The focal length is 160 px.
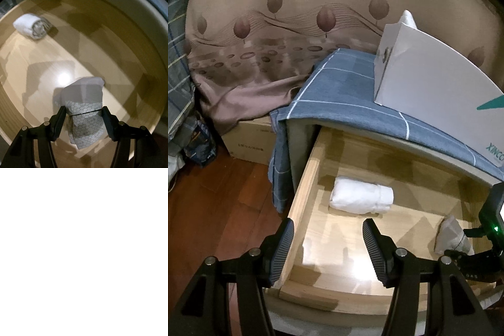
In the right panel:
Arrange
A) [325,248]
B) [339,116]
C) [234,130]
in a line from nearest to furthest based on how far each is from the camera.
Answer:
[339,116], [325,248], [234,130]

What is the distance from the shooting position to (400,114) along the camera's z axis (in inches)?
7.23

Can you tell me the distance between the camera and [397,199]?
0.276 meters

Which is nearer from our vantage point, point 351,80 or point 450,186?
point 351,80

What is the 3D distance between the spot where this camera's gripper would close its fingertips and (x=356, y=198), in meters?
0.094

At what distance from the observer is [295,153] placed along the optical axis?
21.7cm

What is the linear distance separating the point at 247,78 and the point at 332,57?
36.6 cm

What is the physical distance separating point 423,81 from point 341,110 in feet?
0.349

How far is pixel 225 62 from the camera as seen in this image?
36.7 cm

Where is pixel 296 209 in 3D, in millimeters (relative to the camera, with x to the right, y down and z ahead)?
(-42, 45, 163)

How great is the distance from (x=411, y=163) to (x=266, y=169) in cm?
53.3

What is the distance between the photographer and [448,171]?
0.341 meters

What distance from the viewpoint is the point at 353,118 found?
0.504ft

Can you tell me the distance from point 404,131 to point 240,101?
20.75 inches

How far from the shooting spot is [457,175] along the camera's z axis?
1.111 feet

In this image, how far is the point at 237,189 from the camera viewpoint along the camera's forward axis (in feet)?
1.763

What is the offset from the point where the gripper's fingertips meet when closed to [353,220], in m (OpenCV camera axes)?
(0.036, 0.040, 0.113)

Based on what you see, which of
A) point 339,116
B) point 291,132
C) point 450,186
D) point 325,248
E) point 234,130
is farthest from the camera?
point 234,130

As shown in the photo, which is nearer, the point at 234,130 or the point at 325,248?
the point at 325,248

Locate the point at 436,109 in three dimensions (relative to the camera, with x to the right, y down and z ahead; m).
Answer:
(0.130, -0.078, 0.167)

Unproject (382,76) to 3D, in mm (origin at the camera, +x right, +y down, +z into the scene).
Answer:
(56, -109, 159)

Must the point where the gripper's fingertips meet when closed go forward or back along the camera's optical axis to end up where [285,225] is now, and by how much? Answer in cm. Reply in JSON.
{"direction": "back", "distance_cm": 3.1}

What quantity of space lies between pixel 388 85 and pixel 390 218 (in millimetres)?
206

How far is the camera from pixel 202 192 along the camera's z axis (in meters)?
0.494

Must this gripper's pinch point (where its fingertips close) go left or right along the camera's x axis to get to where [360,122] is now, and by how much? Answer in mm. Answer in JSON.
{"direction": "right", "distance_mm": 31}

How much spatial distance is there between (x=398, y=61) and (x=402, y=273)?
0.188 m
